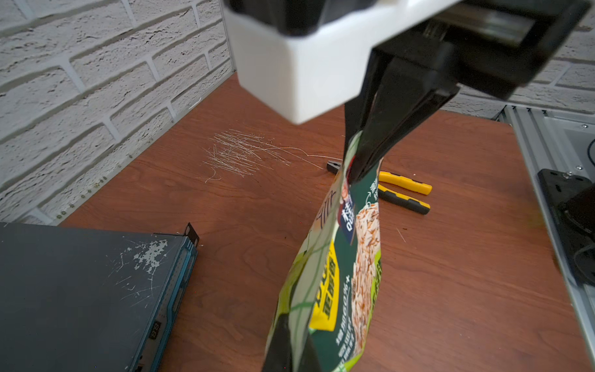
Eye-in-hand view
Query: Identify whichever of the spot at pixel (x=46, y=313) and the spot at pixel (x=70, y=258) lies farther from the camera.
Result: spot at pixel (x=70, y=258)
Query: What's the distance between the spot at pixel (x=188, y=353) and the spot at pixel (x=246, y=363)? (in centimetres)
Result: 6.7
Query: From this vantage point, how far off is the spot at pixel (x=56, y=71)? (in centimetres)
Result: 32.3
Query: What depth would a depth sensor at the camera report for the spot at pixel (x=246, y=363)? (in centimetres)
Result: 22.8
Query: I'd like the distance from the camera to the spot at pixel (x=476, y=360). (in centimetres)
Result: 23.5
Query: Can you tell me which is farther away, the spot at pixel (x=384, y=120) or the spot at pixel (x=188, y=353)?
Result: spot at pixel (x=188, y=353)
